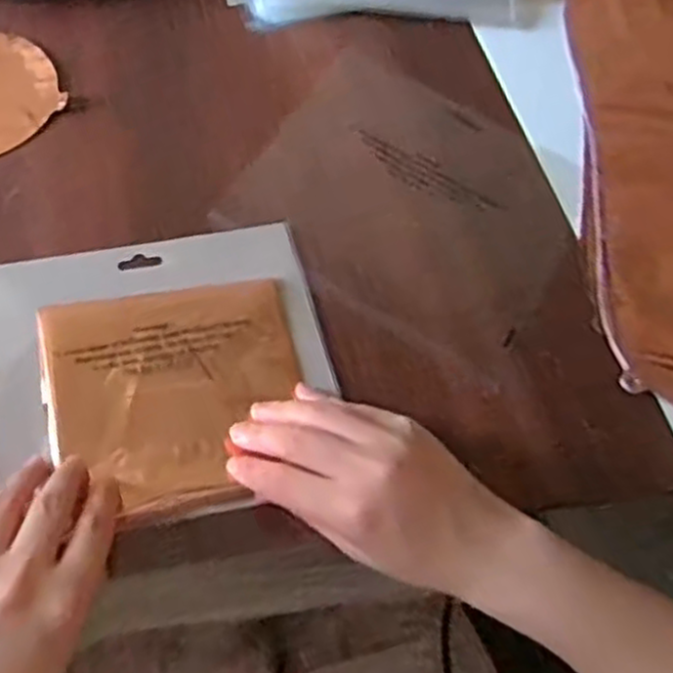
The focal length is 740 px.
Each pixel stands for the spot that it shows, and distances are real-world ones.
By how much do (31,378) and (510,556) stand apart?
0.259m

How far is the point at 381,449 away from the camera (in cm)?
37.6

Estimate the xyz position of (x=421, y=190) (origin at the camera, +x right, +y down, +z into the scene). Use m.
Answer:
(0.056, -0.103, 0.523)

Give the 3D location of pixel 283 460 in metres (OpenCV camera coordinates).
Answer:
(-0.029, 0.059, 0.385)

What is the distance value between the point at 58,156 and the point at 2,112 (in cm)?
5.2

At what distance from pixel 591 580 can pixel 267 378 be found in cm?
17.9

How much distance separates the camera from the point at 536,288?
50.9cm

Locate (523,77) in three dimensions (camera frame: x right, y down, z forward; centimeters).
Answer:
(13.9, -20.1, 58.2)

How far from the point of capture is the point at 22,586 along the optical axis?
1.042 feet

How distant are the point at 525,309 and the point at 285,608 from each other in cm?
30.8

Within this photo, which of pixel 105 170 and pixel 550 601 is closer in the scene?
pixel 550 601

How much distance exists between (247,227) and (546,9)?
323mm

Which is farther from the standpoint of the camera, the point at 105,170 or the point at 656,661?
the point at 105,170

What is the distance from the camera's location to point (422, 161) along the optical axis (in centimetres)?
52.9

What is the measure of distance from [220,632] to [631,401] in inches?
13.52

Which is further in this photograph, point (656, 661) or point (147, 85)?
point (147, 85)

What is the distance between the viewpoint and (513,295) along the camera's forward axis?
506 millimetres

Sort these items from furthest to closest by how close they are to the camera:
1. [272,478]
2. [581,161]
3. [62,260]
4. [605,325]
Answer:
[581,161] > [605,325] > [62,260] > [272,478]

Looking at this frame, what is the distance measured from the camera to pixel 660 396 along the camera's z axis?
0.502 metres

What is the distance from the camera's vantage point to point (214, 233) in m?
0.470

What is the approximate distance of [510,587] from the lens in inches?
15.32

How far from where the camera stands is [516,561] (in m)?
0.392

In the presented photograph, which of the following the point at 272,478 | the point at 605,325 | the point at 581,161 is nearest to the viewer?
the point at 272,478
